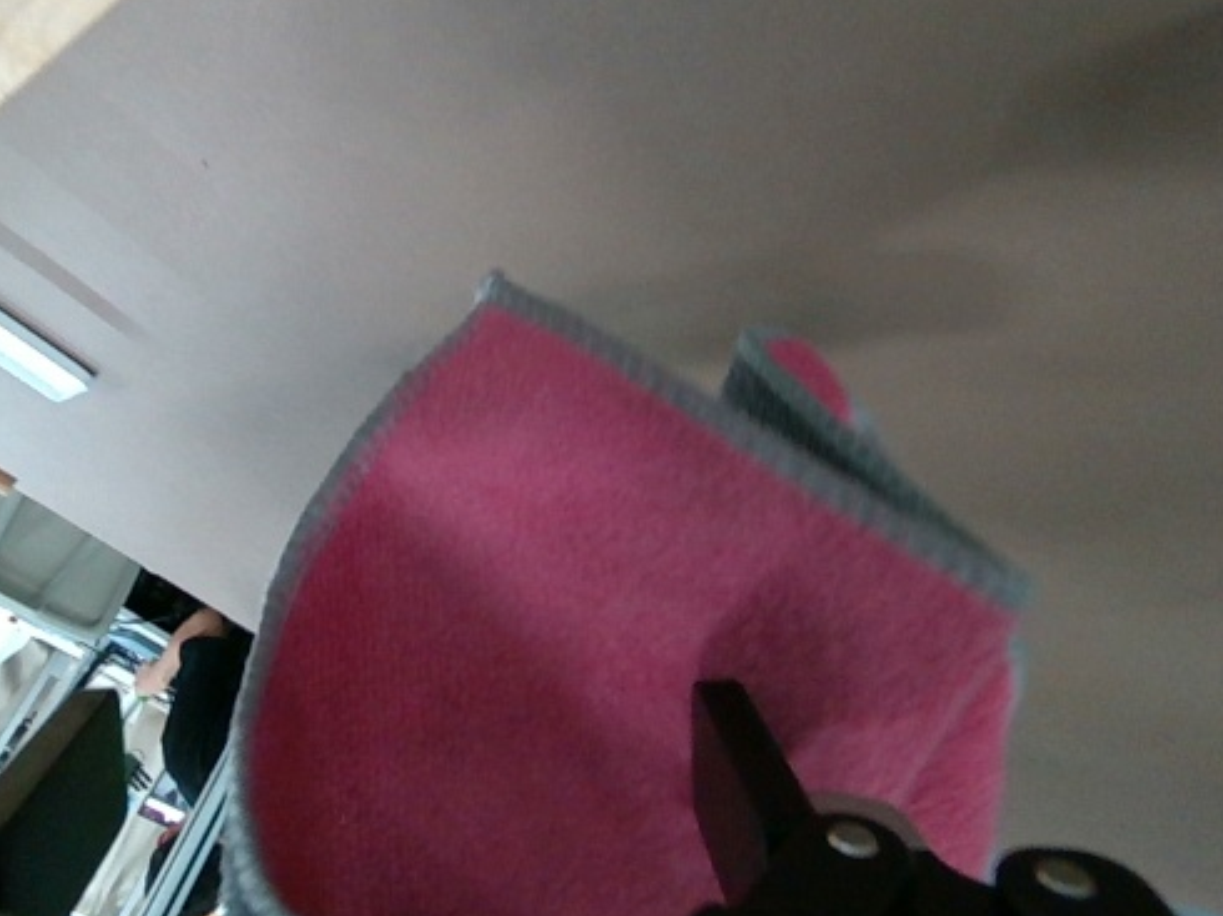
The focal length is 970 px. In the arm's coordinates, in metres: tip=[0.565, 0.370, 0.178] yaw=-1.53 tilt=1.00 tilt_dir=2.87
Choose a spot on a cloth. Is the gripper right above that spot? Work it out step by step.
Cloth: pixel (555, 535)
Where the gripper would land: (411, 697)
Error right in the picture ~ 0.011 m
Error up in the picture ~ 0.008 m
Picture right, in the arm's axes = (cos(yaw), sin(yaw)) = (cos(-1.53), sin(-1.53)) = (0.041, -0.999)
Picture up, in the arm's axes = (-sin(yaw), cos(yaw)) = (0.999, 0.041)
Move = error right * picture right + error up * picture up = 0.011 * (0.041, -0.999) + 0.008 * (0.999, 0.041) = (0.008, -0.011) m
Goal = tip + move = (0.565, 0.370) + (0.008, -0.011) = (0.573, 0.359) m
Distance to move = sqrt(0.008**2 + (-0.011)**2) = 0.014 m
Lined up (within 0.02 m)? 0.014 < 0.02, so yes
